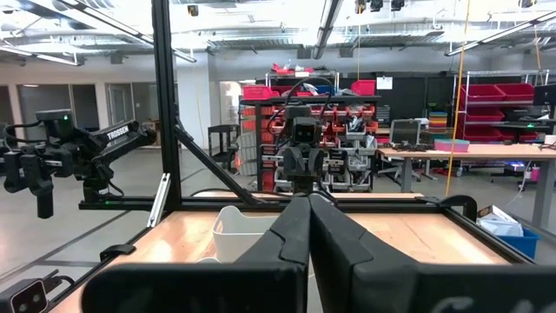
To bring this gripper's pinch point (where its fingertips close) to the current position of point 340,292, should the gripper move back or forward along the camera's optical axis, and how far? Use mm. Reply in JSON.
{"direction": "back", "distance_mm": 44}

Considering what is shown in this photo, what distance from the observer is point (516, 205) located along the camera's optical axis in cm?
270.4

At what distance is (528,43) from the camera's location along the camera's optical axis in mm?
4266

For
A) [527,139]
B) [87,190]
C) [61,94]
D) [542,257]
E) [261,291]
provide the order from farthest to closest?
1. [61,94]
2. [527,139]
3. [542,257]
4. [87,190]
5. [261,291]

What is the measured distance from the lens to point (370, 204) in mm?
760

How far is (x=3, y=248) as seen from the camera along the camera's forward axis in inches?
90.44

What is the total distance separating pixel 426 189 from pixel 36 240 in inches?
151.54

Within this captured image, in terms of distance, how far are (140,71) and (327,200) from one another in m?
5.176

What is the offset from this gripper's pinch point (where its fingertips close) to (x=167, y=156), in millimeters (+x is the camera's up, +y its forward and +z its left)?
(22, 626, 303)

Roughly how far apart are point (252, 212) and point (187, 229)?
0.576 feet

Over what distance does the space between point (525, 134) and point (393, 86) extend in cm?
161.8

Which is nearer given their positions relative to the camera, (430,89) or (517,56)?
(430,89)

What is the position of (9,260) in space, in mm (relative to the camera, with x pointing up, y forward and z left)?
(-781, 2115, 2039)

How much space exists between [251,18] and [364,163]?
3.146 meters

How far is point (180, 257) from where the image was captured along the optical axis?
1.719ft

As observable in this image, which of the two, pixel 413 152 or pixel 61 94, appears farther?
pixel 61 94

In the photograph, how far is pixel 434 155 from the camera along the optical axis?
2116 millimetres

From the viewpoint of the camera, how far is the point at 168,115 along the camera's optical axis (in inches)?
28.33

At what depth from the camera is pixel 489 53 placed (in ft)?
14.365

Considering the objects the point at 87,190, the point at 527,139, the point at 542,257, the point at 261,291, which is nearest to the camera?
the point at 261,291

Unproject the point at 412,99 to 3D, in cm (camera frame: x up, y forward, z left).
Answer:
(74.0, 357.7, -170.7)

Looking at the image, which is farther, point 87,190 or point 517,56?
point 517,56

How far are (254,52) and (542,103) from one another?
4069 millimetres

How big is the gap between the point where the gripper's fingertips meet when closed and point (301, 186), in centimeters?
62.4

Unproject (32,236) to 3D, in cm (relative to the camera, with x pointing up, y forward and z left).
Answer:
(-71.1, 248.7, 220.4)

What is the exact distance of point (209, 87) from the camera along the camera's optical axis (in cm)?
495.9

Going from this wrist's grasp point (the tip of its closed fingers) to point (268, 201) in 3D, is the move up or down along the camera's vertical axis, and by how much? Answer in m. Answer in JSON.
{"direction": "down", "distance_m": 0.106}
